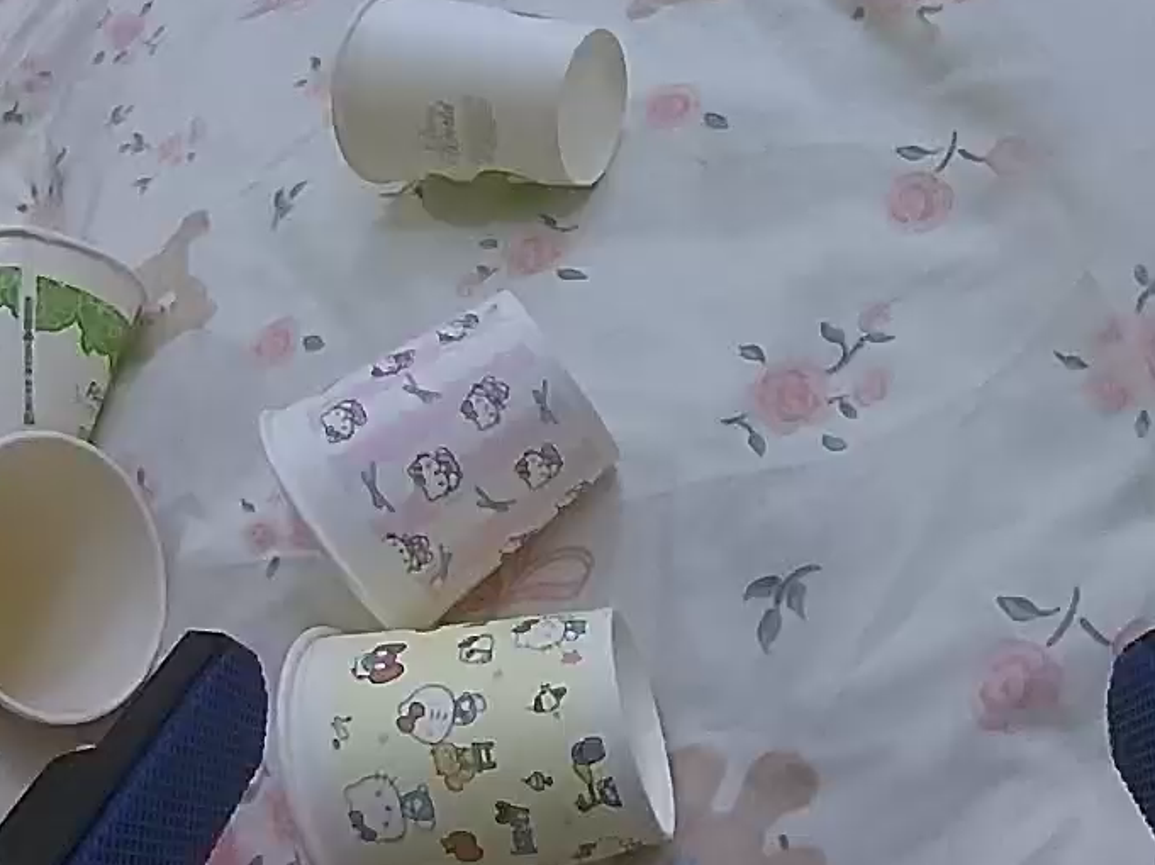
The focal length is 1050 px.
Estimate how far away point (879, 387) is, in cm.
27.0
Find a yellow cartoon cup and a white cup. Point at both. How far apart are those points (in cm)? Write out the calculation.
Yellow cartoon cup: at (458, 758), depth ≈ 18.9 cm
White cup: at (440, 85), depth ≈ 31.5 cm
Gap in the image plane ≈ 16.5 cm
Depth gap = 31.5 - 18.9 = 12.6 cm
Total distance = √(gap in the image plane² + depth gap²) = √(16.5² + 12.6²) = 20.8 cm
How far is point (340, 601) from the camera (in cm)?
28.2
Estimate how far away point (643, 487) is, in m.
0.271
